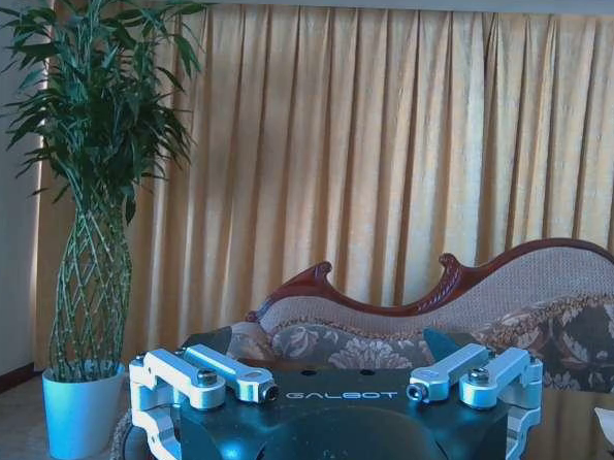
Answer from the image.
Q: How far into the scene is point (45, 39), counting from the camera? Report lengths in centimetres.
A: Approximately 209.6 cm.
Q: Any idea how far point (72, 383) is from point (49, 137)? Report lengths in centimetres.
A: Approximately 105.9 cm.
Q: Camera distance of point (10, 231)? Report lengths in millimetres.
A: Approximately 2320 mm.
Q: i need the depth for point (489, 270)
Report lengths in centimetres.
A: Approximately 183.2 cm.
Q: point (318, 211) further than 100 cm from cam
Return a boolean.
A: True
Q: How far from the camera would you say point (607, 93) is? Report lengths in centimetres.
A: Approximately 232.1 cm.
